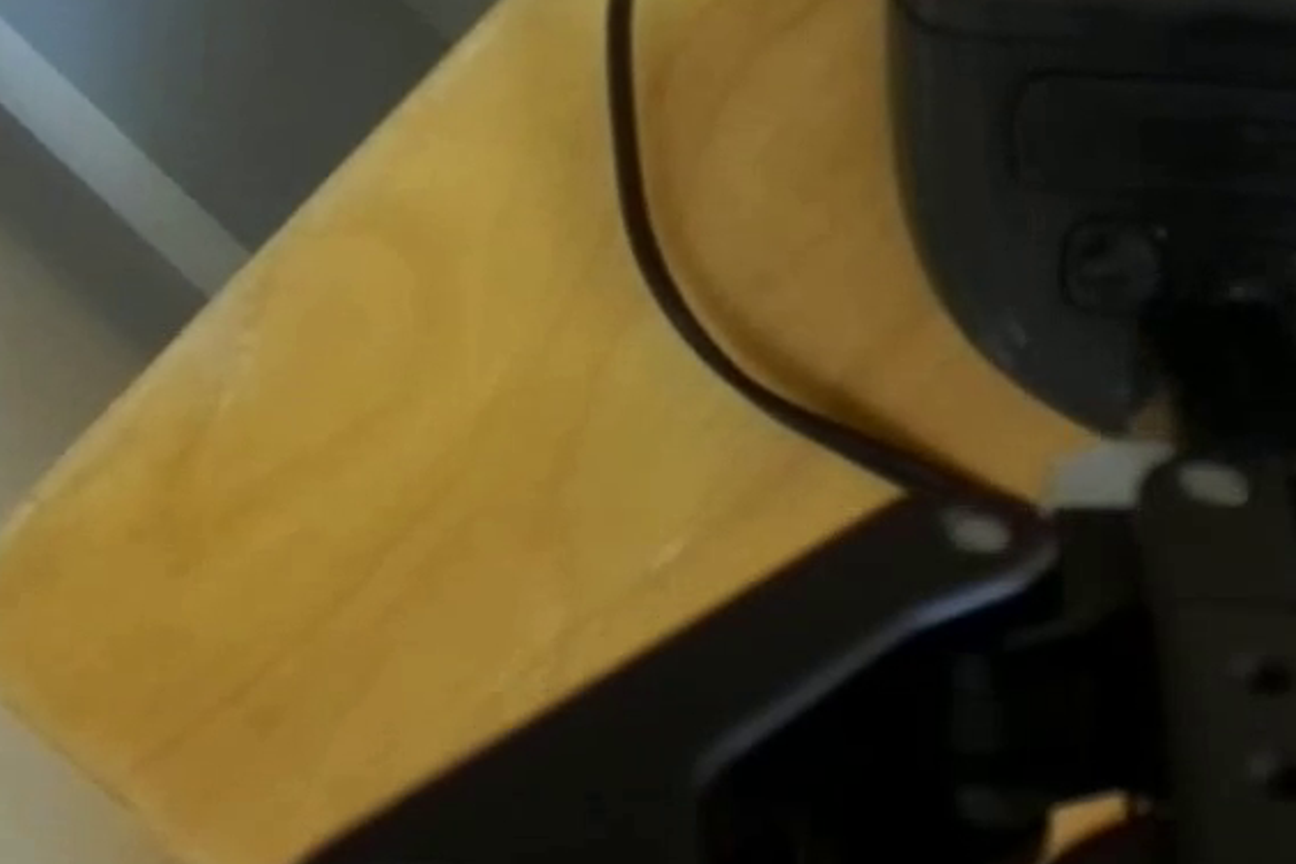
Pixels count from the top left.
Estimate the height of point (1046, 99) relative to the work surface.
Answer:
Roughly 0.039 m.
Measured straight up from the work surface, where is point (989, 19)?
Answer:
Roughly 0.039 m.
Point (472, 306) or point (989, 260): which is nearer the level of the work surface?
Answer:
Point (472, 306).
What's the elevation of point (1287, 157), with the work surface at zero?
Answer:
Roughly 0.039 m.
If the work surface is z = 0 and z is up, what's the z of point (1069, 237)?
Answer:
Roughly 0.038 m.
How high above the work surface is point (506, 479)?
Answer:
Roughly 0.000 m.
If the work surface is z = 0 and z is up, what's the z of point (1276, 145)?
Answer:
Roughly 0.039 m.
